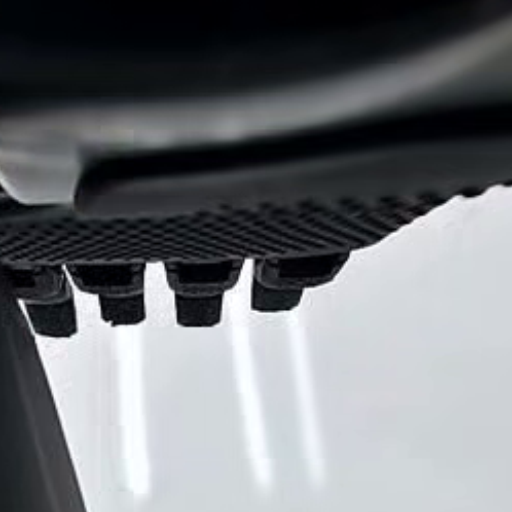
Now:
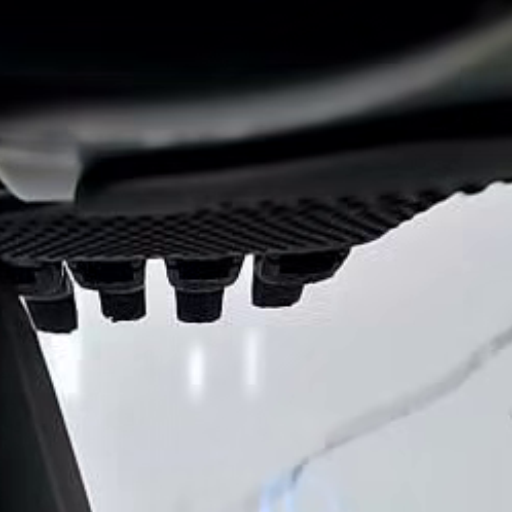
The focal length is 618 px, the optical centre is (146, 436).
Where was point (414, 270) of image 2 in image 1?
[502, 468]
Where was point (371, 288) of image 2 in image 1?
[473, 481]
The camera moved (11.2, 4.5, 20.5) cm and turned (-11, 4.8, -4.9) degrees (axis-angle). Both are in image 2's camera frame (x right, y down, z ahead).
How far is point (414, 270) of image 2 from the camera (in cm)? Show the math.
Match in image 1: (502, 468)
Lens distortion: small
With the camera's turn undone = (502, 468) rotated by (11, -4.8, 4.9) degrees = (438, 377)
Shift in y = 377 - 270 = 107 px
Pixels from centre = 377 - 436 = -59 px
Depth = (focal length · move down - pixels from centre · move ahead) / shift = (618 · 4.5 - (-59) · 20.5) / 107 = (2781 - (-1209.5)) / 107 = 3990.5 / 107 = 37.3 cm
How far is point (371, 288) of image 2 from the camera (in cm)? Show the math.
Match in image 1: (473, 481)
Lens distortion: small
With the camera's turn undone = (473, 481) rotated by (11, -4.8, 4.9) degrees = (410, 387)
Shift in y = 387 - 288 = 99 px
Pixels from centre = 387 - 436 = -49 px
Depth = (focal length · move down - pixels from centre · move ahead) / shift = (618 · 4.5 - (-49) · 20.5) / 99 = (2781 - (-1004.5)) / 99 = 3785.5 / 99 = 38.2 cm
